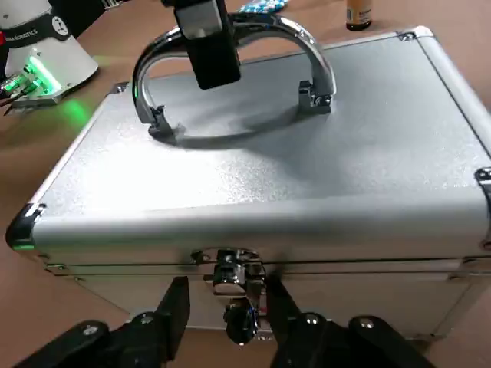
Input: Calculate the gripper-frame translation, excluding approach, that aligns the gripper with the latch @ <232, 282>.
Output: 0.3 centimeters to the right and 1.4 centimeters up in the tool frame.
